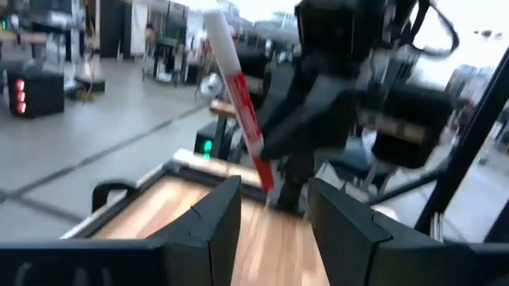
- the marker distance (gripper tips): 9 cm
